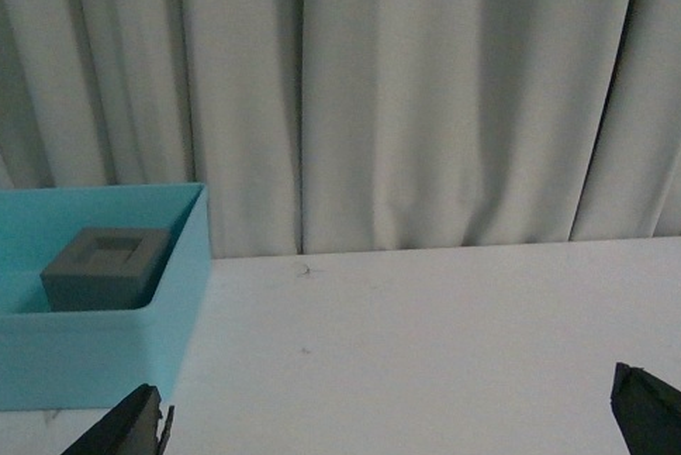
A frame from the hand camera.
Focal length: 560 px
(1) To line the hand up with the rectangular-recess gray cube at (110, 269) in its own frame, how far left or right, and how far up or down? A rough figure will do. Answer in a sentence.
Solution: The alignment correction needed for the rectangular-recess gray cube at (110, 269) in the gripper's frame is 8 inches left and 7 inches down.
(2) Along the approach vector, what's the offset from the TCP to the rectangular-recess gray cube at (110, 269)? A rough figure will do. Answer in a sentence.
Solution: Counting only the direction the gripper points, the rectangular-recess gray cube at (110, 269) is ahead of the jaw tips by 14 inches.
